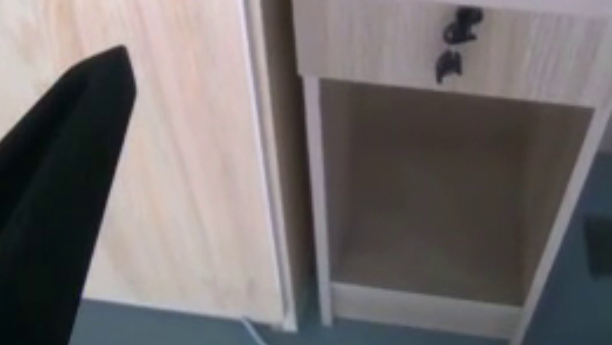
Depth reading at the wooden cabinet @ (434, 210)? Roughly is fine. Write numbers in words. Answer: one hundred nine centimetres
